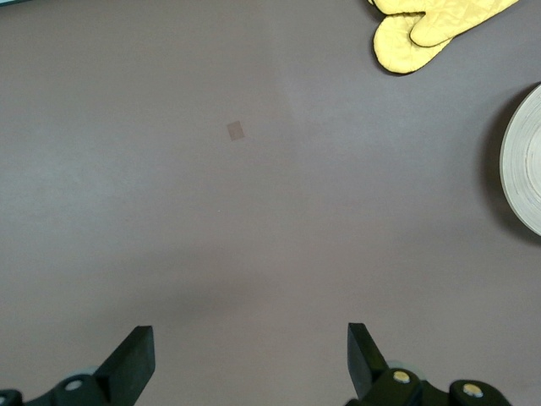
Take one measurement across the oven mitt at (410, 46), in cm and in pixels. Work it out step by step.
Real span ≈ 9.9 cm
Edge pixels: (383, 20), (426, 62)
Span in the image = sqrt((426 - 383)^2 + (62 - 20)^2) = 60 px
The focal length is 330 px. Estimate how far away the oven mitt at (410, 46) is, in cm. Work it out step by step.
Distance from the camera = focal length * real span / span in the image = 330 * 9.9 / 60 = 54.5 cm
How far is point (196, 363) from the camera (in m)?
0.609
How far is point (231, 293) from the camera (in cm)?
59.4
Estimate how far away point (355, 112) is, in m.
0.560
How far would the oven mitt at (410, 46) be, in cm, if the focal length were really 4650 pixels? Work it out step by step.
Distance from the camera = focal length * real span / span in the image = 4650 * 9.9 / 60 = 767.2 cm
